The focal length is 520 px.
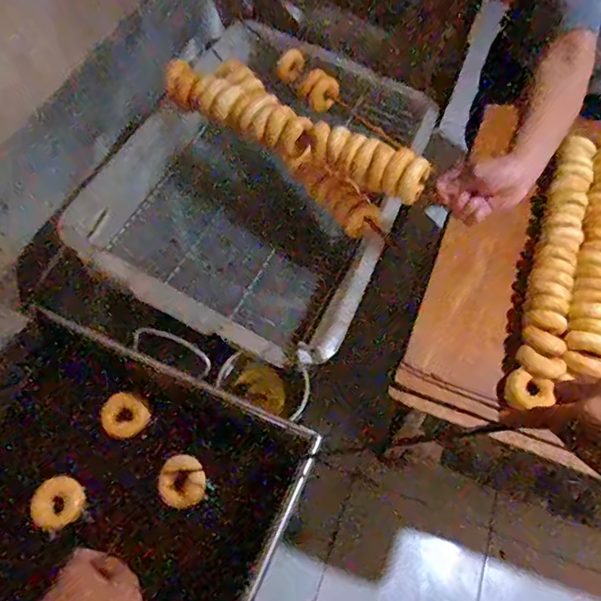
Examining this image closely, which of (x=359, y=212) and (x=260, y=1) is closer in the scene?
(x=359, y=212)

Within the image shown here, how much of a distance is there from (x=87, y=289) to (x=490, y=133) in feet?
2.685

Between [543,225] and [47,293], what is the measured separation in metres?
0.831

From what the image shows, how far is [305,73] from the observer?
3.333 ft

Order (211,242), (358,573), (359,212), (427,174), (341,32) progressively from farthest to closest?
(358,573) → (341,32) → (211,242) → (359,212) → (427,174)

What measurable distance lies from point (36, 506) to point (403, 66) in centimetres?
99.5

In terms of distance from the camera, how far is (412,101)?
104.2cm

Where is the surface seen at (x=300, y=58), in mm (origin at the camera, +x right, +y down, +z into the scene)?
(-1, -475, 1015)

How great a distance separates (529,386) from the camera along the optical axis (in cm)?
80.1

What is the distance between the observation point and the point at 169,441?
79.0cm

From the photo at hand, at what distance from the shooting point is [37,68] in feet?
2.672

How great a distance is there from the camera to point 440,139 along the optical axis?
1.092 metres

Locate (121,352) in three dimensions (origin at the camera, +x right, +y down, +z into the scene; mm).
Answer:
(-262, 76, 756)

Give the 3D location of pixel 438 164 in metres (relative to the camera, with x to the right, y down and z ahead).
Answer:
(0.300, -0.295, 1.120)

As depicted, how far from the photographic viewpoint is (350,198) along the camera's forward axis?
0.865 m

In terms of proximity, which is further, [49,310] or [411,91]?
[411,91]

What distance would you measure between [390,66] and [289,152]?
1.104ft

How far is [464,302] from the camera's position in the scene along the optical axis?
90.7 cm

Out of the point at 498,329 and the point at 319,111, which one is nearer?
the point at 498,329

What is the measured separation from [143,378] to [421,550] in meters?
0.901

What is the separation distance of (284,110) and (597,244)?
0.581 meters

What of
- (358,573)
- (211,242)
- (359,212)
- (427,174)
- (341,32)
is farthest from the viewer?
(358,573)

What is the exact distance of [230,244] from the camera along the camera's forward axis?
94.6 centimetres
